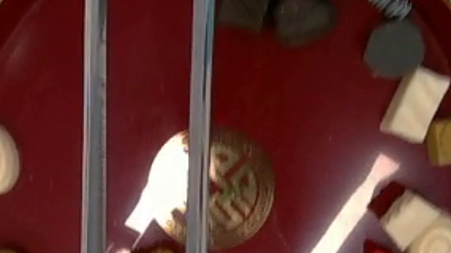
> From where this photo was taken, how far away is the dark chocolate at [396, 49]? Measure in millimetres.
It's 306 millimetres away.
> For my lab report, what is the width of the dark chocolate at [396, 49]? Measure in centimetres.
Around 2.8 centimetres, I'd say.
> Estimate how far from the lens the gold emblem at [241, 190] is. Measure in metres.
0.348 metres from the camera.
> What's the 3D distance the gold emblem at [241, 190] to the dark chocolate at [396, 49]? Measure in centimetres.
Roughly 10.8 centimetres.
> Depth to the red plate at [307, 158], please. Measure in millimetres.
That's 339 millimetres.
